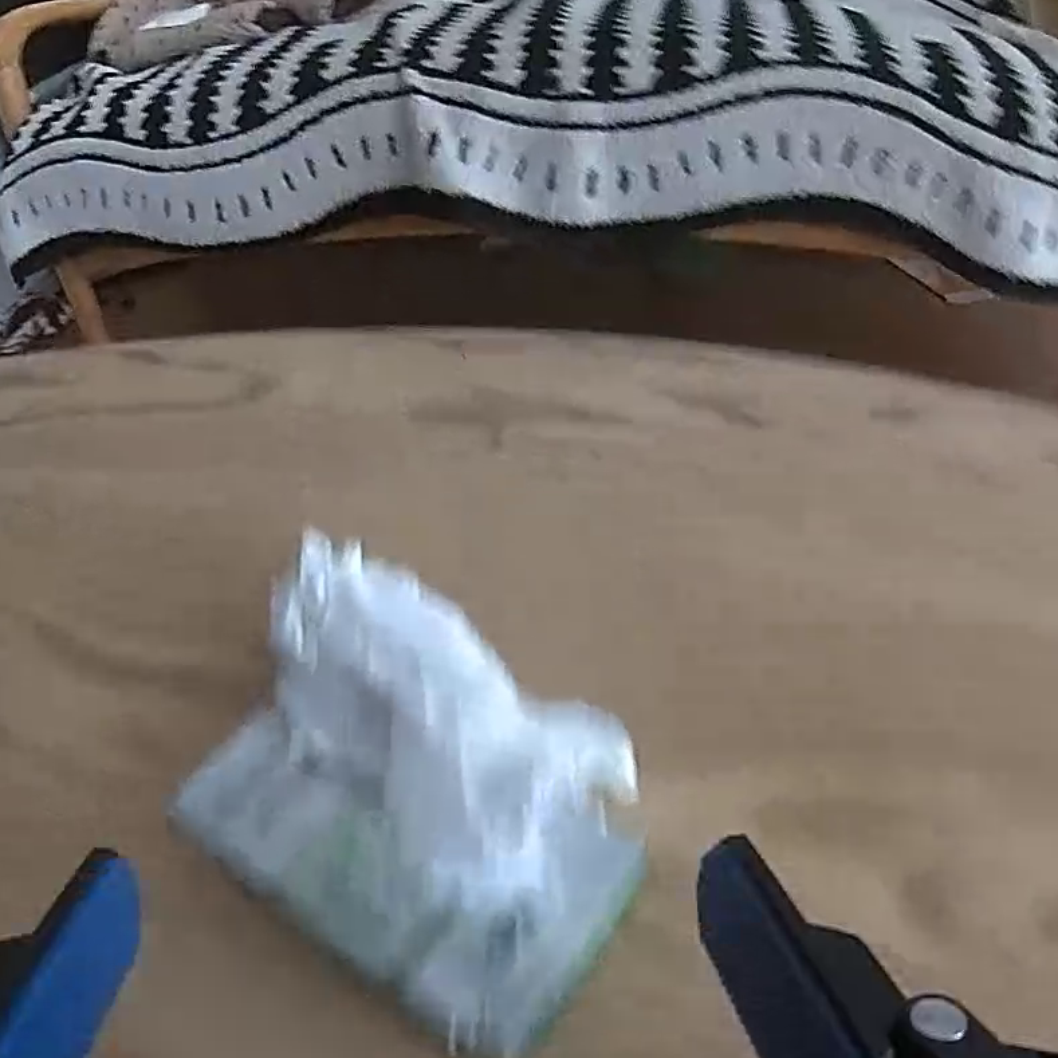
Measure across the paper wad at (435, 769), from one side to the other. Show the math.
Real size ≈ 7.2 cm
Edge pixels: (314, 939), (508, 667)
Size in pixels = √((508 - 314)² + (939 - 667)²) = 334 px
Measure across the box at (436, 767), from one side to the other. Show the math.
Real size ≈ 7.2 cm
Edge pixels: (314, 940), (507, 669)
Size in pixels = √((507 - 314)² + (940 - 669)²) = 333 px
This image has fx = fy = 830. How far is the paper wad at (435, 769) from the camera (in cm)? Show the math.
Distance = focal length · real size / size in pixels = 830 · 7.2 / 334 = 17.9 cm
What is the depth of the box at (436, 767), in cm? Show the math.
Distance = focal length · real size / size in pixels = 830 · 7.2 / 333 = 17.9 cm
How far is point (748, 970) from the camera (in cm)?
9.3
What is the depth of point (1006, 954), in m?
0.143
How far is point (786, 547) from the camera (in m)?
0.226
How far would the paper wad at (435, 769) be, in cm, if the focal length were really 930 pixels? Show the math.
Distance = focal length · real size / size in pixels = 930 · 7.2 / 334 = 20.0 cm
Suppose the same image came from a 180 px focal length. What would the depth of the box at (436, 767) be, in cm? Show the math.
Distance = focal length · real size / size in pixels = 180 · 7.2 / 333 = 3.9 cm
